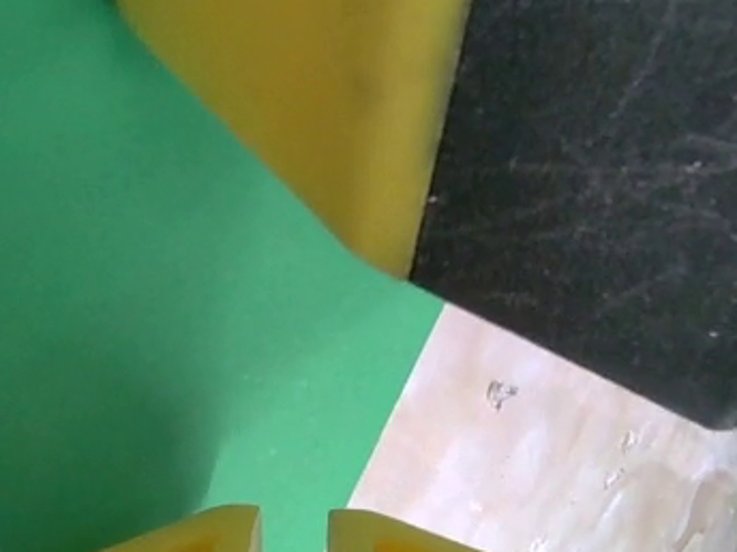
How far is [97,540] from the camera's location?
0.309 feet

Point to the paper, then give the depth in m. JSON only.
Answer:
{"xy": [114, 277], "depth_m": 0.087}

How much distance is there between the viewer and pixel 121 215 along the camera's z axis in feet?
0.281

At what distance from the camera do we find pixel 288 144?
63 mm

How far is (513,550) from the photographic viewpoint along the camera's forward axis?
7.42 inches

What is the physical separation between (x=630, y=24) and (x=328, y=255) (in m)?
0.070

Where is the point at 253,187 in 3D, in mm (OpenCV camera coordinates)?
(-14, -11, 100)

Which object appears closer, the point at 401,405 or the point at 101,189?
the point at 101,189

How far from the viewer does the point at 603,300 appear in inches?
2.27

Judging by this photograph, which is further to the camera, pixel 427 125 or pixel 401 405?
pixel 401 405

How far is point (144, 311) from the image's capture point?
9.1 cm

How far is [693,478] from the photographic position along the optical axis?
0.953 feet

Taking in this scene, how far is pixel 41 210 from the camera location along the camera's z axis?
3.08 inches

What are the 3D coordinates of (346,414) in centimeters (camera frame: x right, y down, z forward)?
(-0.4, 2.0, 12.6)

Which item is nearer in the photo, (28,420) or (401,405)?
(28,420)

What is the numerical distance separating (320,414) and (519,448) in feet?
0.230

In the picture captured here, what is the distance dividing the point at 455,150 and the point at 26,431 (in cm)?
5.5

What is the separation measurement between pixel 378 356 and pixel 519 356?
0.048 meters
